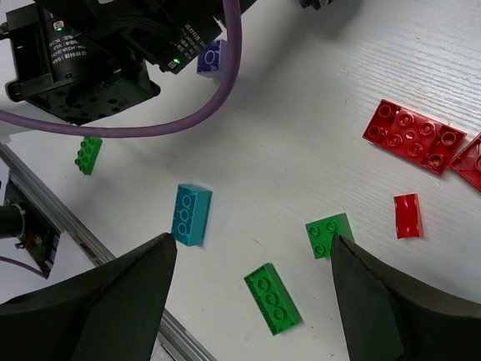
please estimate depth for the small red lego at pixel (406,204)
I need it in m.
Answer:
0.246 meters.
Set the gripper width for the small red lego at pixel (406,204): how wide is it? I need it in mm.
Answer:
17 millimeters.
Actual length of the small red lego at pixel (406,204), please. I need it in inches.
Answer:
1.3 inches.
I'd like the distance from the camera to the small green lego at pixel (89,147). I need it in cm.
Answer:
48.4 centimeters.
